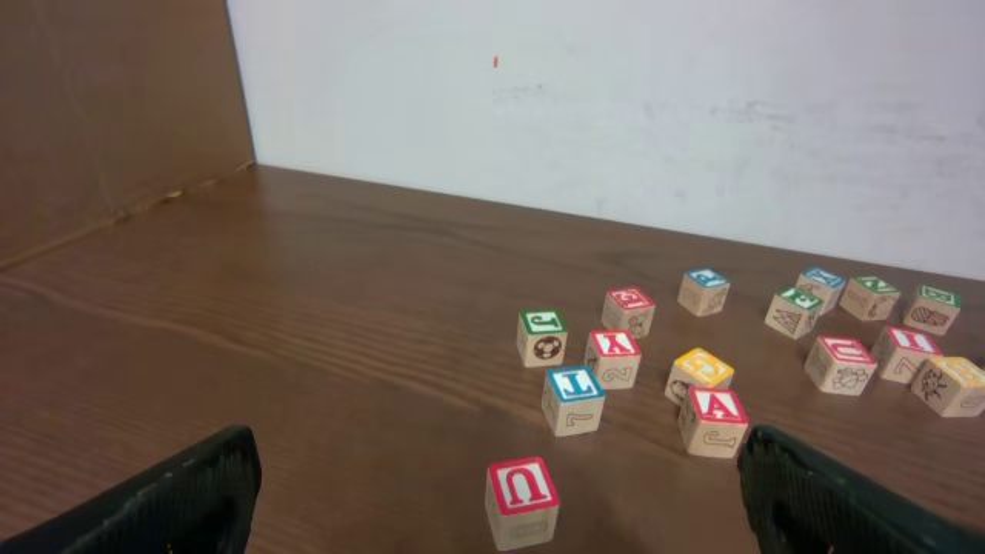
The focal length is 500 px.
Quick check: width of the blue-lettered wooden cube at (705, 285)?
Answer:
Around 3.7 centimeters
